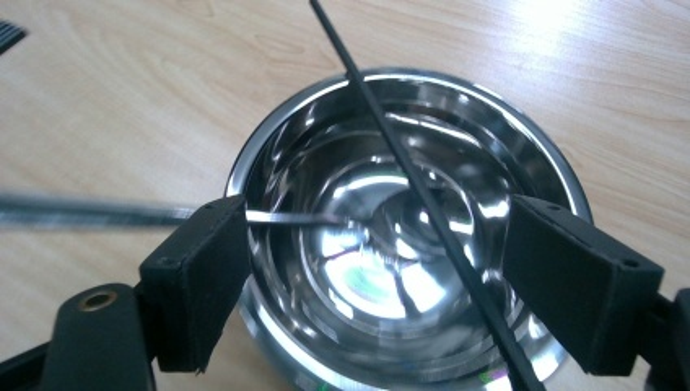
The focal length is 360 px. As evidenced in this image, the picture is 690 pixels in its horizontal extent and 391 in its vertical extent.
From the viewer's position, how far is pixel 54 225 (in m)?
0.178

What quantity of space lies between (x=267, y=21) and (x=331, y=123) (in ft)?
0.421

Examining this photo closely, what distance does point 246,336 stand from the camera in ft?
0.515

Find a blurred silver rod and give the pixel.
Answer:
[83,210]

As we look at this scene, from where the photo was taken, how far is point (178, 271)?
62 mm

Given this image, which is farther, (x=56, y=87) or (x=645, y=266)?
(x=56, y=87)

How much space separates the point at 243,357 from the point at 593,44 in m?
0.287

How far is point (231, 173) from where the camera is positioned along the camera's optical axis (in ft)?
0.445

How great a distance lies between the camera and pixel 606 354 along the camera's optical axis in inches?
2.58

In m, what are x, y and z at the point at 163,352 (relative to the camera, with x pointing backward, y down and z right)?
(-0.067, 0.030, -0.034)

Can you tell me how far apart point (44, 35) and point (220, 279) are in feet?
0.875

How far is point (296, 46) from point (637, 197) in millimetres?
218

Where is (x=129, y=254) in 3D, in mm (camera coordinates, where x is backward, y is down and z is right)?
(-172, 29, -105)

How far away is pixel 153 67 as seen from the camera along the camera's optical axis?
22.4 centimetres

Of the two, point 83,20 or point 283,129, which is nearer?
point 283,129

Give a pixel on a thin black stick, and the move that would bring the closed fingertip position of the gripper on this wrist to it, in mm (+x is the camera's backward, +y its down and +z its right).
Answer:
(391, 137), offset (-58, -34, 14)

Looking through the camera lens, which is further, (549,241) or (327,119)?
(327,119)

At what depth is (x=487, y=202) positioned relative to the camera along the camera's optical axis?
0.165 metres

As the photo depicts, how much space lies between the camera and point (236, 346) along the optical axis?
0.155m

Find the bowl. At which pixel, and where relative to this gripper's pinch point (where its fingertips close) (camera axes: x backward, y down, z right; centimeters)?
(311, 147), offset (-4.8, -2.8, -2.4)
